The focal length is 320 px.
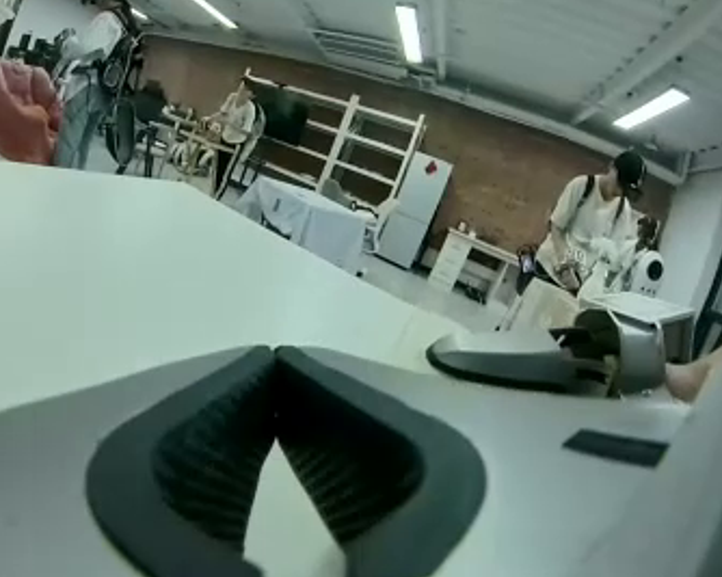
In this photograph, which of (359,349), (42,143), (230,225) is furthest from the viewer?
(42,143)

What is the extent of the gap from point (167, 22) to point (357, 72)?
122.30 inches

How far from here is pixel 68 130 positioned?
48.19 inches

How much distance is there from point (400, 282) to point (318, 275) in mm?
3324

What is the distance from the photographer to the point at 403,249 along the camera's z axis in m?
4.29

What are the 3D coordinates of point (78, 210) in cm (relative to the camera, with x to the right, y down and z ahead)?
(-33.6, -7.3, 29.2)

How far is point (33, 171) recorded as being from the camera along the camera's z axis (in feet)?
0.96

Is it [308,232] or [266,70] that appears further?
[266,70]

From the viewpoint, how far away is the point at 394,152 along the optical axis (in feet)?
13.19

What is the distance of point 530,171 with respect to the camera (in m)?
4.17

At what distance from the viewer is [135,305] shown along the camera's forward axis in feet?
0.75

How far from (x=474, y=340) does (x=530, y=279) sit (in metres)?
1.83

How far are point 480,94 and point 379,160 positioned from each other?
1688mm

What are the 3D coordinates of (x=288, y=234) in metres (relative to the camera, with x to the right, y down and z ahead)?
(-0.435, -0.319, 1.954)

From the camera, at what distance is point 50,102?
1.31 metres

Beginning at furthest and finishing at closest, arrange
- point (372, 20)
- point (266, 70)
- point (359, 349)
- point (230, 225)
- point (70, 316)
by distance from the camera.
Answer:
point (266, 70), point (372, 20), point (230, 225), point (359, 349), point (70, 316)

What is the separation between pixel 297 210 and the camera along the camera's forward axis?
1926mm

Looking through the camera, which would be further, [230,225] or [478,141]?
[478,141]

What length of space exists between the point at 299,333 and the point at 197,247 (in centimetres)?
18.6

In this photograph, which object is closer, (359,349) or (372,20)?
(359,349)

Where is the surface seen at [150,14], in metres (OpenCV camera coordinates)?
(-2.999, -3.962, 2.955)

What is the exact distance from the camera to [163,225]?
0.39 meters

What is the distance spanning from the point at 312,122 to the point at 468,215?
2.48 metres
